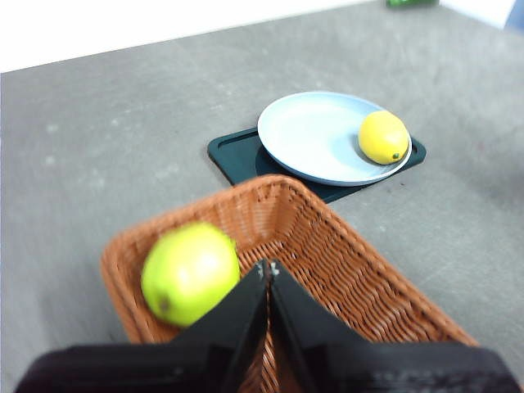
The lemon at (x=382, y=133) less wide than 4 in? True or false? true
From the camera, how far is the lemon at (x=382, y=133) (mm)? I'd estimate 458 mm.
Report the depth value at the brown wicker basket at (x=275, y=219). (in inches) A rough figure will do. 15 in from the camera.
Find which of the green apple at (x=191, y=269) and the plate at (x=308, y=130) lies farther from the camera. The plate, it's more distant.
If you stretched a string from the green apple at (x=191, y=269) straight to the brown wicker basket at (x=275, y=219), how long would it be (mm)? roughly 133 mm
